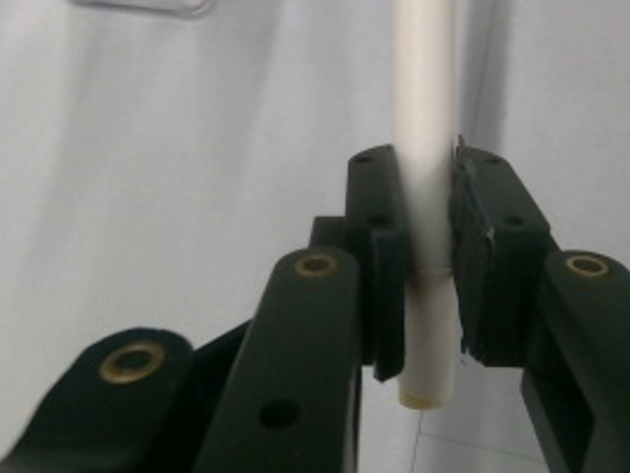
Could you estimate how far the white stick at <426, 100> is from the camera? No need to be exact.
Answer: 9cm.
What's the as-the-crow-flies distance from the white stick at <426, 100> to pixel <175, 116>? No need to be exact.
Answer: 11cm.
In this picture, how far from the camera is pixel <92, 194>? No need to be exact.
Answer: 18cm.
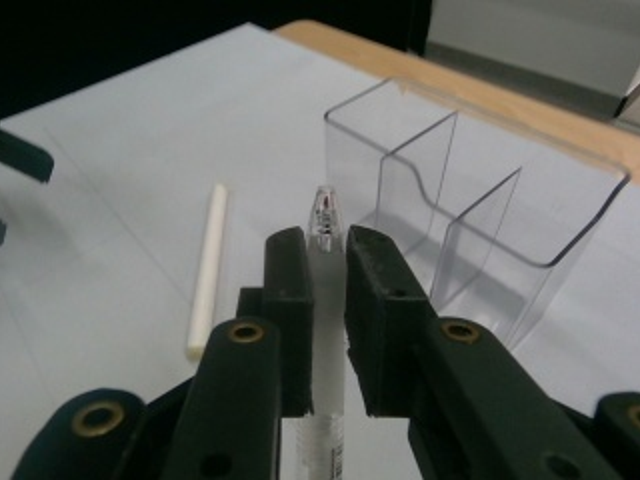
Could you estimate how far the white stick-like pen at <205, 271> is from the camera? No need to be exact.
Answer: 27cm.
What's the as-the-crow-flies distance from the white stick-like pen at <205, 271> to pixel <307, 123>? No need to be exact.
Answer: 20cm.
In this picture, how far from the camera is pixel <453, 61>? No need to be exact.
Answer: 185cm.
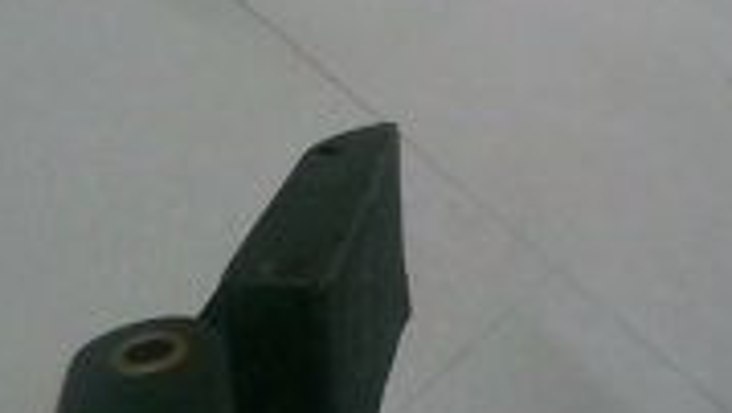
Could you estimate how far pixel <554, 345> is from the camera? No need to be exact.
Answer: 16cm.
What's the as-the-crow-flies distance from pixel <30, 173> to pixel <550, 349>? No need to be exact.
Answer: 12cm.
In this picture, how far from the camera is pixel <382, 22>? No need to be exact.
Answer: 22cm.
